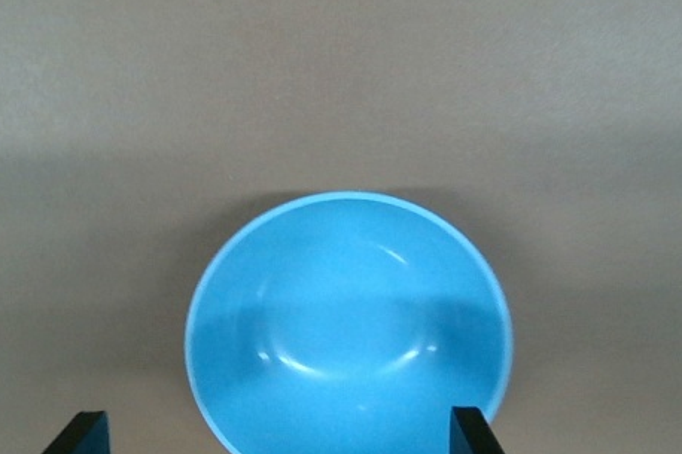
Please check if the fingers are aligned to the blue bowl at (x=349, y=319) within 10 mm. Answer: no
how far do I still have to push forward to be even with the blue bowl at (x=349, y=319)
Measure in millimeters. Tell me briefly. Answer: Something like 119 mm.
